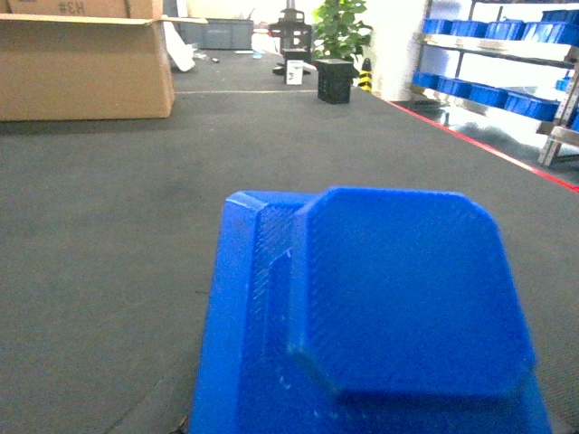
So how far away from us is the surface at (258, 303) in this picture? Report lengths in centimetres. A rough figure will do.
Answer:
The range from the camera to the surface at (258, 303) is 7 cm.
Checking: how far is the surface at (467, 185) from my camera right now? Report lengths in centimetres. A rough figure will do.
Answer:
The surface at (467, 185) is at a depth of 72 cm.
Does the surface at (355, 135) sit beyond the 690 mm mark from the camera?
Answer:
yes
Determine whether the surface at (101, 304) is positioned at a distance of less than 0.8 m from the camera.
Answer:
yes
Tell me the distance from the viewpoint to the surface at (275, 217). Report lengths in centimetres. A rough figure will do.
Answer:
From the lens, the surface at (275, 217) is about 8 cm away.
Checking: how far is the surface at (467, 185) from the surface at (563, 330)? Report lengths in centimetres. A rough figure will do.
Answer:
The segment joining the surface at (467, 185) and the surface at (563, 330) has a length of 39 cm.
